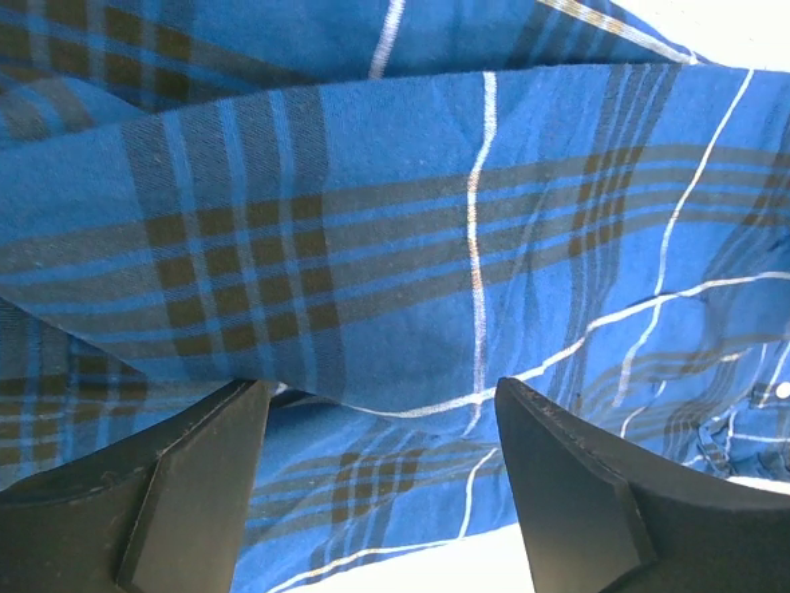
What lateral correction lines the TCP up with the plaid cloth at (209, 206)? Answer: left: 4 cm
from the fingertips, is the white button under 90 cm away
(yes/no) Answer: yes
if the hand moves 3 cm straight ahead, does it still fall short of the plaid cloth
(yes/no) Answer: no
